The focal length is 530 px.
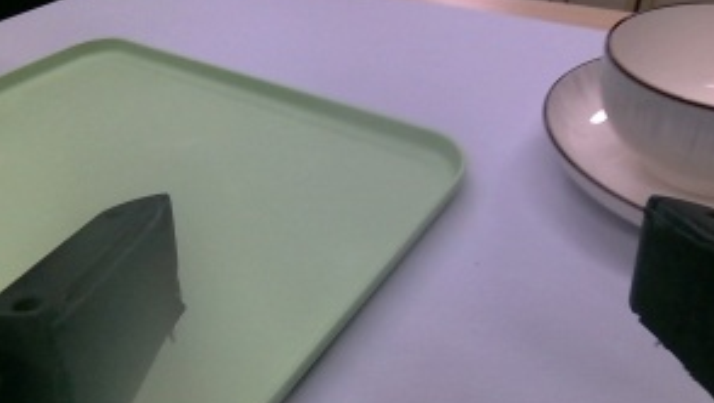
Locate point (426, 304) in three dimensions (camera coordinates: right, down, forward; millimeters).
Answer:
(30, 44, 229)

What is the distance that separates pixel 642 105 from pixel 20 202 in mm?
332

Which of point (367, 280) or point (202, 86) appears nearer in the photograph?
point (367, 280)

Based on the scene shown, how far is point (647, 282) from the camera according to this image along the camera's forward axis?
90 millimetres

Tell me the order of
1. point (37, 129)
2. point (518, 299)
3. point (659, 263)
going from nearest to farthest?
1. point (659, 263)
2. point (518, 299)
3. point (37, 129)

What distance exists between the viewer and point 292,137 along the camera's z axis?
33.4cm

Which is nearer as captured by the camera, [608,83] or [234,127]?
[608,83]

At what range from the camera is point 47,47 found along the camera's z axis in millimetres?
490

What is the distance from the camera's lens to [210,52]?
45.2 cm

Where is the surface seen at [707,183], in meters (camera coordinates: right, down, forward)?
(0.157, -0.008, 0.234)

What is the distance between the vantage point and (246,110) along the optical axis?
1.190ft

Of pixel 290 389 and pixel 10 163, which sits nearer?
pixel 290 389

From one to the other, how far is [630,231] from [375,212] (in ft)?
0.404

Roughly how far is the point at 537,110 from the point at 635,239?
0.121 meters

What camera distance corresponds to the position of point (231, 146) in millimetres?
332

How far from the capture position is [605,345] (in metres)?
0.207

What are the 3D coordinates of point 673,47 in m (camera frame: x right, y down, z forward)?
(0.169, -0.082, 0.278)

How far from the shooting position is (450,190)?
271mm

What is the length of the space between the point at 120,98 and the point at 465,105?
25.5cm

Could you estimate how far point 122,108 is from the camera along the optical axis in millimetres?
382

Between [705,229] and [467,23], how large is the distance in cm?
41.1

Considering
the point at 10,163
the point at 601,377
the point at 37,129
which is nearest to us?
the point at 601,377

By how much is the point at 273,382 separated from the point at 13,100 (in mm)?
345
